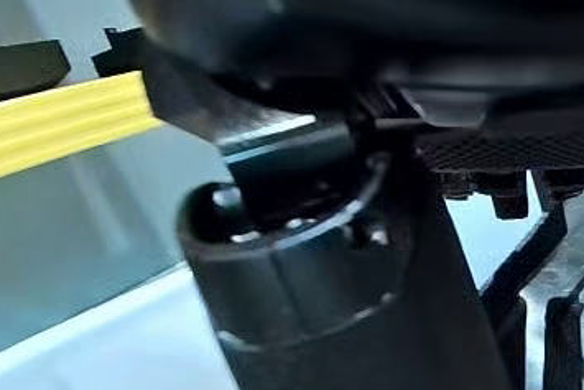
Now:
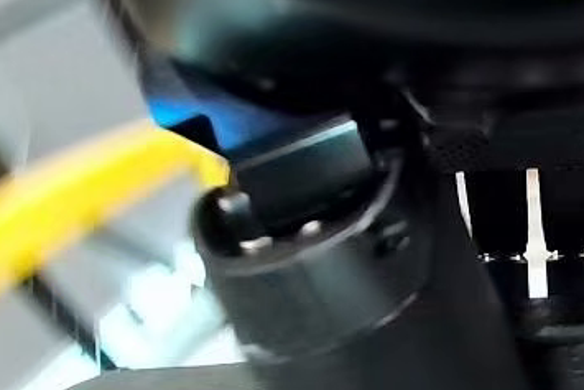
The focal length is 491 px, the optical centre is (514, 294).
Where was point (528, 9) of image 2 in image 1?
on the gripper
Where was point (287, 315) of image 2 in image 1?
on the gripper
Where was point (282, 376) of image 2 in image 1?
on the gripper
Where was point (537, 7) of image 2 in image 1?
on the gripper
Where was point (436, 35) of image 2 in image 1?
on the gripper
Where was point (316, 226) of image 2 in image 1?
moved
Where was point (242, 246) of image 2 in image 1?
on the gripper
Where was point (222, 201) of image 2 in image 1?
on the gripper
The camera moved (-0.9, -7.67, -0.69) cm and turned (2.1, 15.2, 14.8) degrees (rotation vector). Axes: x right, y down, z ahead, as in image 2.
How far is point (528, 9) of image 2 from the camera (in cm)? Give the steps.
Same point in image 1: it moves with the camera, so can't triangulate
Depth ≈ 4.8 cm
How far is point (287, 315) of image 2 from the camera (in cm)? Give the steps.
Same point in image 1: it moves with the camera, so can't triangulate
Depth ≈ 5.8 cm
